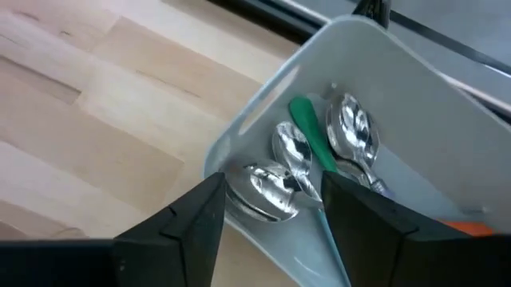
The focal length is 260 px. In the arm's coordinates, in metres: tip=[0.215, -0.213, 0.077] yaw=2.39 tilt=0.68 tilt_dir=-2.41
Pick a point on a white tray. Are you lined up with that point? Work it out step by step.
White tray: at (415, 104)
Where the gripper would land if lowered straight down: (266, 199)
Gap right in the picture ≈ 0.105 m
Gap up in the picture ≈ 0.066 m
Picture right, in the arm's axes = (cos(yaw), sin(yaw)) = (cos(2.39), sin(2.39)) = (-0.731, 0.683)
Picture up, in the arm's axes = (-sin(yaw), cos(yaw)) = (-0.683, -0.731)
Move = gap right × picture right + gap up × picture up = 0.105 × (-0.731, 0.683) + 0.066 × (-0.683, -0.731) = (-0.122, 0.023) m
New position = tip + move = (0.215, -0.213) + (-0.122, 0.023) = (0.093, -0.190) m
Distance to move = √((-0.122)² + 0.023²) = 0.124 m
Lined up (within 0.02 m)? 0.124 ≥ 0.02, so no
